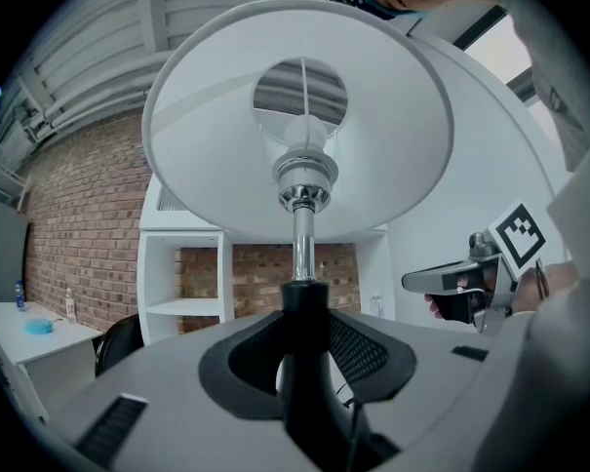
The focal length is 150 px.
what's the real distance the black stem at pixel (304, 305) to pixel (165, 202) Around 55.4 cm.
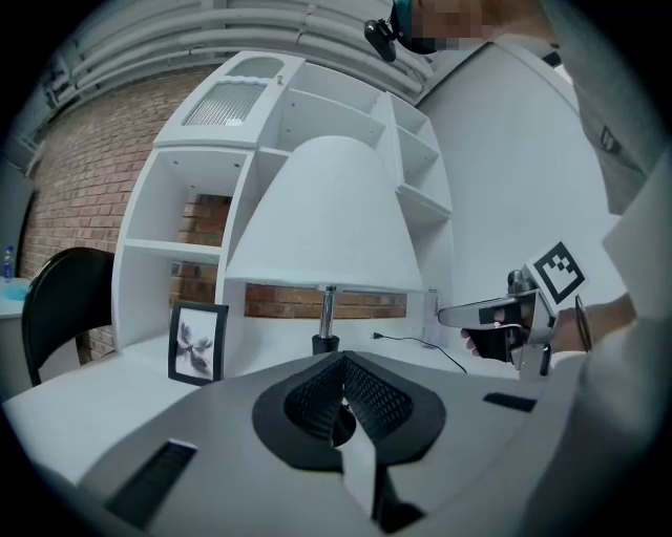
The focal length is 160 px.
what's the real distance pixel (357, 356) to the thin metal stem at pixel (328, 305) Around 9.5 cm.
